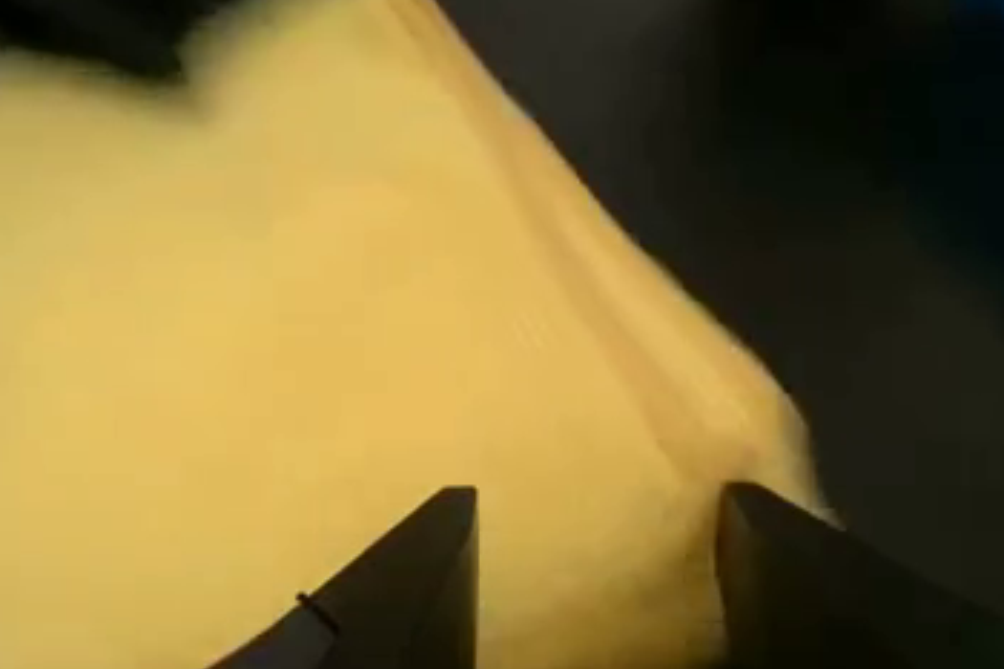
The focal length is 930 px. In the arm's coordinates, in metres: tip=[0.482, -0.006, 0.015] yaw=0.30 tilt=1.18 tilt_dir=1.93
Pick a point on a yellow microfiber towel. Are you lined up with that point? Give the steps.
Yellow microfiber towel: pixel (153, 325)
Spot straight below the gripper: (609, 619)
Error right in the image ≈ -0.082 m
Error up in the image ≈ 0.068 m
Image right, in the arm's axes = (cos(yaw), sin(yaw)) = (cos(0.30), sin(0.30)) = (0.955, 0.296)
Image up, in the arm's axes = (-sin(yaw), cos(yaw)) = (-0.296, 0.955)
Move = error right × image right + error up × image up = -0.082 × (0.955, 0.296) + 0.068 × (-0.296, 0.955) = (-0.098, 0.041) m
Target = tip + move = (0.482, -0.006) + (-0.098, 0.041) = (0.384, 0.035) m
Length of the move = √((-0.098)² + 0.041²) = 0.106 m
Lined up (within 0.02 m)? 0.106 ≥ 0.02, so no
